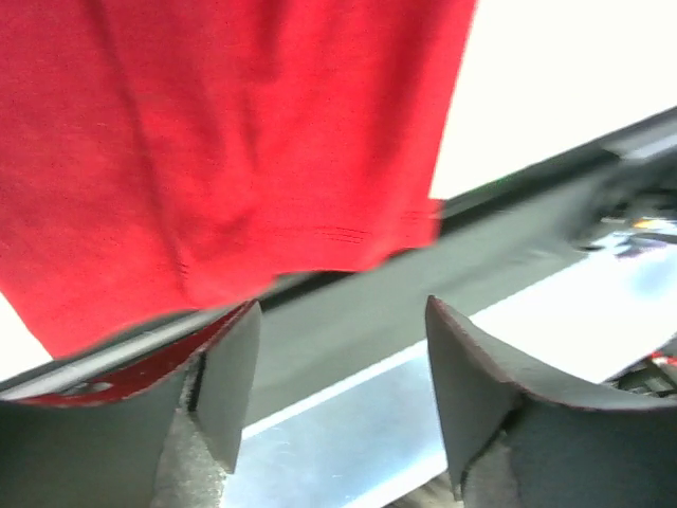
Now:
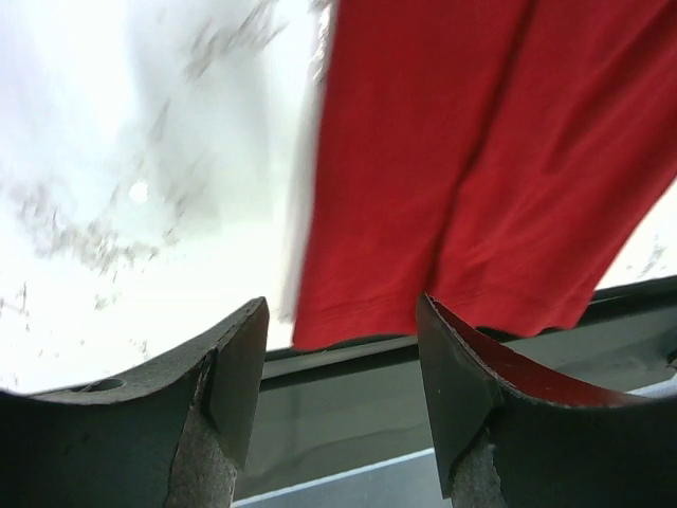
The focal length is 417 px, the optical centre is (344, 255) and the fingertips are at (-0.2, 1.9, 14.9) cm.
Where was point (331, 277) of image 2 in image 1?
[35, 278]
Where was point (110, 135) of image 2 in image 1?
out of view
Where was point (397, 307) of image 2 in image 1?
[157, 285]
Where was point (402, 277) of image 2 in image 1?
[140, 251]
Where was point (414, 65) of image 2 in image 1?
out of view
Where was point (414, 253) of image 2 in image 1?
[138, 222]
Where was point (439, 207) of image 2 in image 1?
[136, 163]
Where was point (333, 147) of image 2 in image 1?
out of view
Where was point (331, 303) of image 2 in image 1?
[59, 303]
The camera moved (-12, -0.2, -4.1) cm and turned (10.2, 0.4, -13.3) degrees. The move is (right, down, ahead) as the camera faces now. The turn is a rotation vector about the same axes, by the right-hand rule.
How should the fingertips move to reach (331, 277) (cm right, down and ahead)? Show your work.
Match in image 1: (35, 278)
Lens distortion: small
Corrected for the turn = (35, 278) rotated by (-10.2, -0.4, 13.3) degrees = (22, 279)
Shift in x = 22 - 331 = -309 px
Pixels from centre = 22 - 344 = -322 px
Depth = (focal length * move right - pixels from centre * move ahead) / shift = (417 * (-12) - (-322) * (-4.1)) / (-309) = (-5004 - 1320.2) / (-309) = -6324.2 / (-309) = 20.5 cm
Right of the camera = (x - centre x) * depth / focal length = (331 - 344) * 20.5 / 417 = -0.6 cm
Down from the camera = (y - centre y) * depth / focal length = (277 - 255) * 20.5 / 417 = 1.1 cm
From the fingertips = (right, down, depth) - fingertips = (-0.6, 1.1, 20.5) - (-0.2, 1.9, 14.9) = (-0.4, -0.8, 5.6) cm
Would closing now pinch that exact spot? no
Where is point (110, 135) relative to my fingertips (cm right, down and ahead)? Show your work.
Match in image 1: out of view, so can't triangulate
Estimated depth ~ 14.0 cm
Right of the camera ~ -8.0 cm
Down from the camera ~ -4.1 cm
From the fingertips = (right, down, depth) - fingertips = (-8.0, -4.1, 14.0) - (-0.2, 1.9, 14.9) = (-7.8, -6.0, -0.9) cm
Would closing now pinch that exact spot? no
